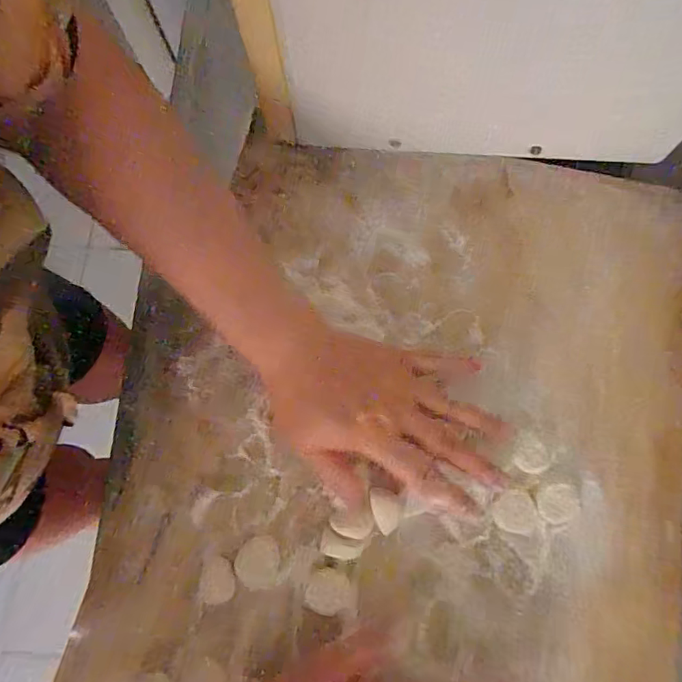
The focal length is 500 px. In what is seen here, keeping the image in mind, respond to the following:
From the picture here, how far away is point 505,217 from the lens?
0.414 meters

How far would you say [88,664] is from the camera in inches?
13.23

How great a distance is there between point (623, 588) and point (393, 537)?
0.158 meters

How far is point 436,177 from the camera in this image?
0.414 metres

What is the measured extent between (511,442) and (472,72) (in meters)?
0.264

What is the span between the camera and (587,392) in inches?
14.69

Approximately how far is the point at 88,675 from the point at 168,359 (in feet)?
0.670

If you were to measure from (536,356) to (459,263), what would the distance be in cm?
9.5

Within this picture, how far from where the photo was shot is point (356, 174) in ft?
1.364

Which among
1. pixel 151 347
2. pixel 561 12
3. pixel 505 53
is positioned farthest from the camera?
pixel 151 347

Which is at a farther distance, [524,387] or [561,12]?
[524,387]

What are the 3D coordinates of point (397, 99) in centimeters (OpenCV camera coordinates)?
(4.4, -18.6, 37.6)

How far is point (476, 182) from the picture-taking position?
16.47 inches

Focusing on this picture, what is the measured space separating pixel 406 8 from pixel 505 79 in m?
0.095

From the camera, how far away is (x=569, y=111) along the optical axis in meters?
0.370

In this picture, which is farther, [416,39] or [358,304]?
[358,304]

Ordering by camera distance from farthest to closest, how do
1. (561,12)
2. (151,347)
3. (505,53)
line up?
1. (151,347)
2. (505,53)
3. (561,12)

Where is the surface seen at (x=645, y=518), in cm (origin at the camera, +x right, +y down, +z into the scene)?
(21.3, 12.3, 34.8)

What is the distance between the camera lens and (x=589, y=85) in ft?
1.133

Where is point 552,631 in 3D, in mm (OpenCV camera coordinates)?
(140, 191, 335)

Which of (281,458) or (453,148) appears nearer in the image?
(281,458)

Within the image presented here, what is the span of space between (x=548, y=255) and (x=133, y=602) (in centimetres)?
40.0

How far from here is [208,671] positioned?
0.337 meters
